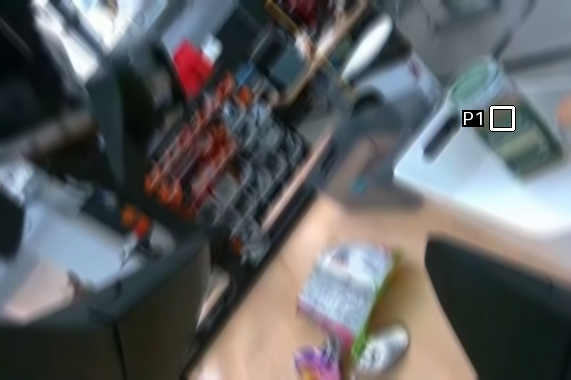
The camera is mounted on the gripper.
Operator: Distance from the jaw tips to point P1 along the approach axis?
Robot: about 0.184 m
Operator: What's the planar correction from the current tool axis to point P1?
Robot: right by 0.167 m, up by 0.014 m
